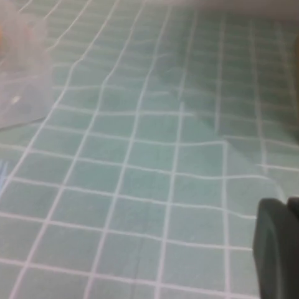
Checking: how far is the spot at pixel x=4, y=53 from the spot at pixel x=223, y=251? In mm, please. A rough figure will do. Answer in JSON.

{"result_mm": 377}

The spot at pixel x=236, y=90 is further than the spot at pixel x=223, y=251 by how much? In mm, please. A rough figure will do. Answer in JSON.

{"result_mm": 199}

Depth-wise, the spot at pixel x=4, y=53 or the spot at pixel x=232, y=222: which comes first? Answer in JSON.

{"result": "spot at pixel x=232, y=222"}

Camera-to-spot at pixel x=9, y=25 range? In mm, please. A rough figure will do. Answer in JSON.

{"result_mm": 496}

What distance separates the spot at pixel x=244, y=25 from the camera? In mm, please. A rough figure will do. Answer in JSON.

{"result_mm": 659}

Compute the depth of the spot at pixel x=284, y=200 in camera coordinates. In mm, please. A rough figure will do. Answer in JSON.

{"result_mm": 328}

